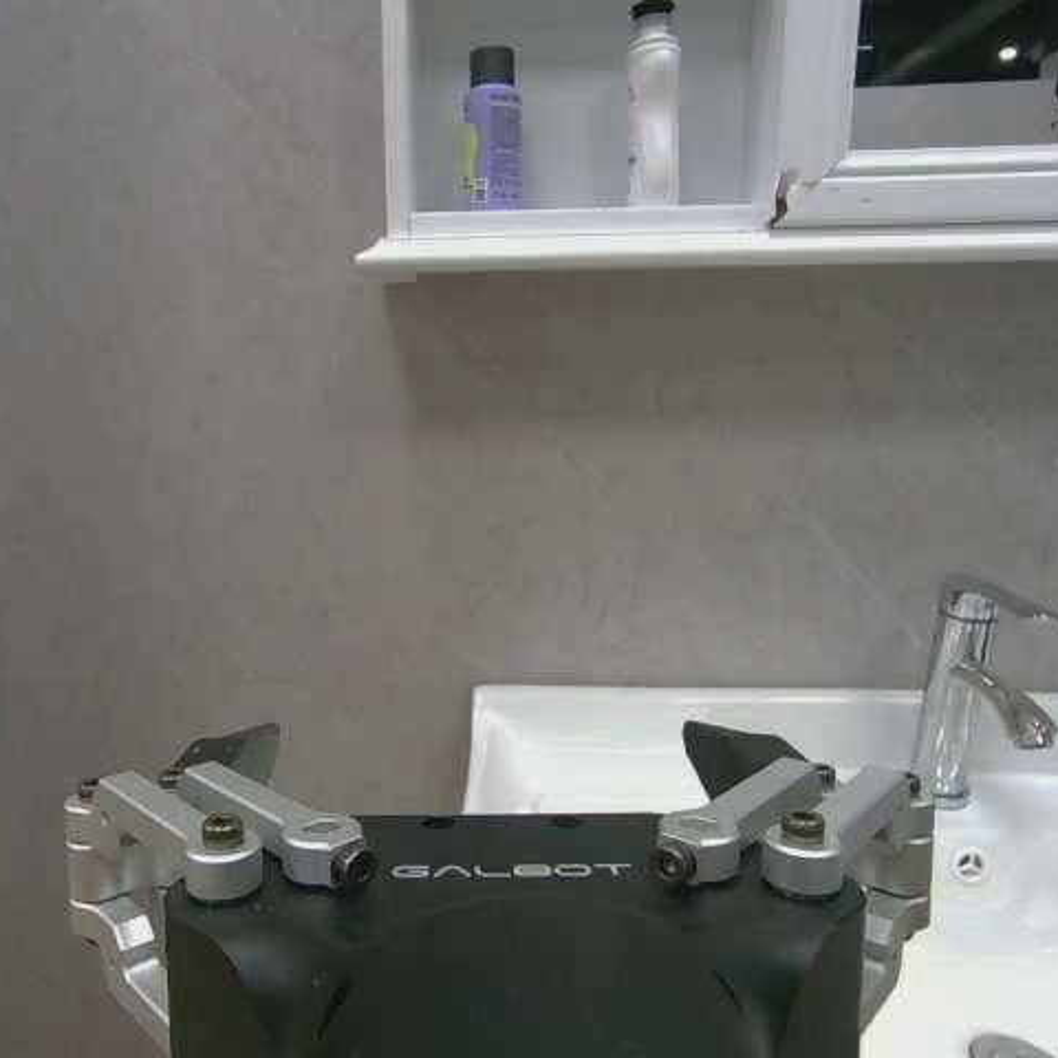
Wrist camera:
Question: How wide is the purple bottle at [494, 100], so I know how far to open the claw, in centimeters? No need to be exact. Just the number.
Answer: 4

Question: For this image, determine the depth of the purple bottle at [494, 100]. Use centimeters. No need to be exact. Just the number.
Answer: 64

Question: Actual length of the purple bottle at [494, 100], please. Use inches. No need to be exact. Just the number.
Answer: 5

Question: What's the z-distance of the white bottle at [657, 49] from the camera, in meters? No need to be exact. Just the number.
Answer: 0.63

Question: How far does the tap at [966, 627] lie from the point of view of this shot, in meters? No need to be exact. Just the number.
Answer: 0.68

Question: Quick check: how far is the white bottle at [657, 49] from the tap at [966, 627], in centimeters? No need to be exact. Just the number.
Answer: 50

